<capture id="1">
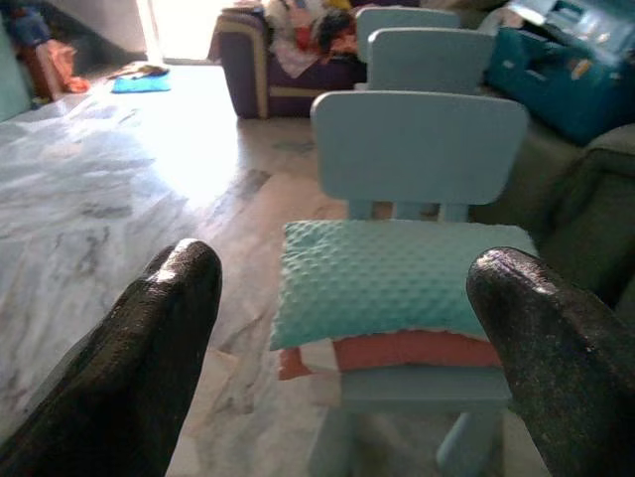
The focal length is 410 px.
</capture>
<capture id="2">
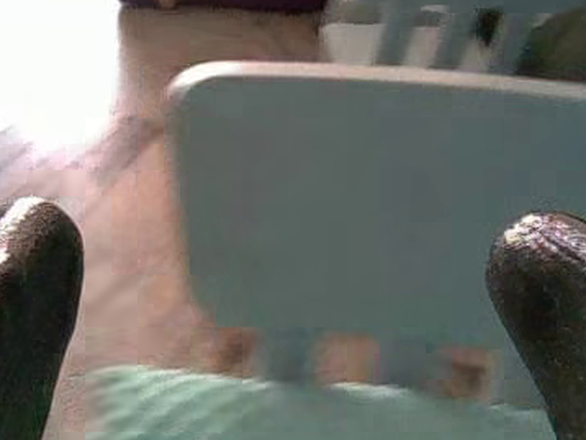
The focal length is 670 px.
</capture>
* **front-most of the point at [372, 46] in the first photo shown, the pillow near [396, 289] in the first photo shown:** The pillow near [396, 289] in the first photo shown.
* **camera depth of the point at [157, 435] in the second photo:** 42.7 centimetres.
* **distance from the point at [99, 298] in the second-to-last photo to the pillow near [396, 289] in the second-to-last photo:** 92.6 centimetres.
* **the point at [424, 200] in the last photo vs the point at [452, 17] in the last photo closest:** The point at [424, 200] in the last photo.
